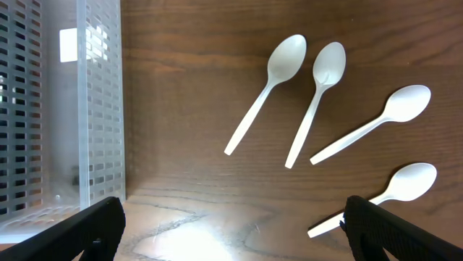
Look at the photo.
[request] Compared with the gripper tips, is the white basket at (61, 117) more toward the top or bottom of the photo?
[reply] The white basket at (61, 117) is closer to the top edge than the gripper tips.
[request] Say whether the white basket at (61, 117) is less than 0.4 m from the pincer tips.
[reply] yes
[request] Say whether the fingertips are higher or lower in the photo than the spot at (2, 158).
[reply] In the photo, the fingertips appear lower than the spot at (2, 158).
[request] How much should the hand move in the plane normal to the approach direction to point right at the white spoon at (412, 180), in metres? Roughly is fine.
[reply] The in-plane displacement from the gripper axis to the white spoon at (412, 180) amounts to 0.21 m right and 0.10 m down.
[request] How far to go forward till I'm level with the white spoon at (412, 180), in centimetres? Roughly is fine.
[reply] Ignoring sideways offset, the white spoon at (412, 180) is ahead of the fingertips along the gripper's pointing direction by 15 cm.
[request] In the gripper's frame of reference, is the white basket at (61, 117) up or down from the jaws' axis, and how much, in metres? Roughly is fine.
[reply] The up/down move of the end effector in its own frame that lines it up with the white basket at (61, 117) is 0.04 m down.
